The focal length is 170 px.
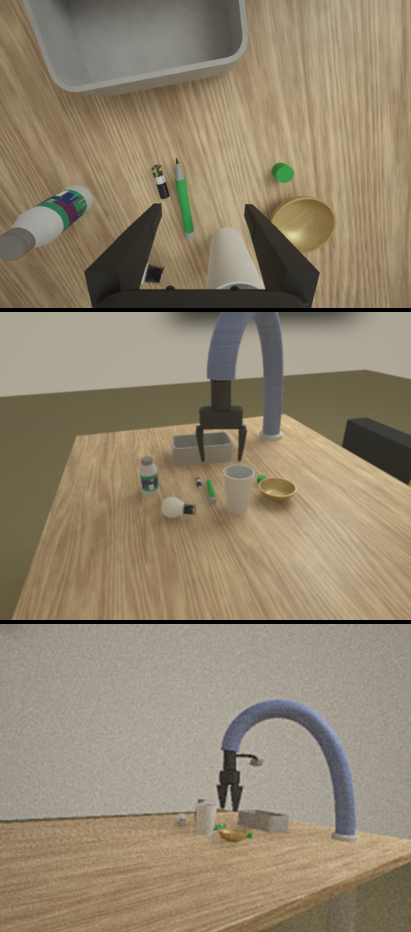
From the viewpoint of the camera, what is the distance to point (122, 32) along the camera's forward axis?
214mm

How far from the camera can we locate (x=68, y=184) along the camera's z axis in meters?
0.266

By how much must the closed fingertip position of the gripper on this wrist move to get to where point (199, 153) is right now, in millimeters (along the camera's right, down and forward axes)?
(-7, -62, 65)

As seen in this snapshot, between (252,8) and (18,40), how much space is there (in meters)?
0.292

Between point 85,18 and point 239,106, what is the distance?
8.58 inches

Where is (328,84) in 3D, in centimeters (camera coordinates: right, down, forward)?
(16.5, -9.4, 23.5)

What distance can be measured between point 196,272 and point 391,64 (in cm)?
42.7

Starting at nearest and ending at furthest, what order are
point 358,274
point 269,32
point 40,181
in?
point 269,32
point 40,181
point 358,274

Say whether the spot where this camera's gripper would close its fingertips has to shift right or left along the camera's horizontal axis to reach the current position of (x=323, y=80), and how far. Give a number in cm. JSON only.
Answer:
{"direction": "right", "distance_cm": 16.1}

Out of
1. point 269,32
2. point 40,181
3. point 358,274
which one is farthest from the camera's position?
point 358,274

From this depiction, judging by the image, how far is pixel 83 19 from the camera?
0.210m

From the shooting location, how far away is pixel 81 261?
0.990ft

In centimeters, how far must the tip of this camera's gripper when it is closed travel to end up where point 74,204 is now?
18.1

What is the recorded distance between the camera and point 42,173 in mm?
261

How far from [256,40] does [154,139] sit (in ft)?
0.609

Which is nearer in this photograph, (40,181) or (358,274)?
(40,181)

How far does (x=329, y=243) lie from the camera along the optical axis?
11.75 inches

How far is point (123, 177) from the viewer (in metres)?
0.264

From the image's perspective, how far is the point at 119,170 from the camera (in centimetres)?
26.1

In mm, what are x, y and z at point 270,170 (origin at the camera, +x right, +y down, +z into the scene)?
(99, 25, 264)

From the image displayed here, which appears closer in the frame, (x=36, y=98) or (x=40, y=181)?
(x=36, y=98)

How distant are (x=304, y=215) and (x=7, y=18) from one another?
482 mm

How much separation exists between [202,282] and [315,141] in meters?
0.305

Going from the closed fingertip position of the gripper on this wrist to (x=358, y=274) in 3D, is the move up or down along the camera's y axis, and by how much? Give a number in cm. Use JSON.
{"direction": "down", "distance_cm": 15.7}

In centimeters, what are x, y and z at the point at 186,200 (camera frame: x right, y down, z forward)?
(-2.8, 6.8, 26.0)

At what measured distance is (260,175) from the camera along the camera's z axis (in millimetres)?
266
